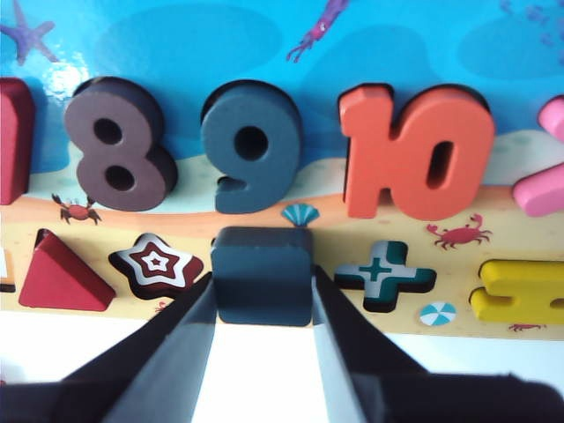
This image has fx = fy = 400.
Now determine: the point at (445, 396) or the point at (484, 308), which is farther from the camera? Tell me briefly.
The point at (484, 308) is the farther one.
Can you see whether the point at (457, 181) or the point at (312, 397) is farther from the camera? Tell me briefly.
The point at (312, 397) lies farther out.
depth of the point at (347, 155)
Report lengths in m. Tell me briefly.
It's roughly 0.119 m from the lens.
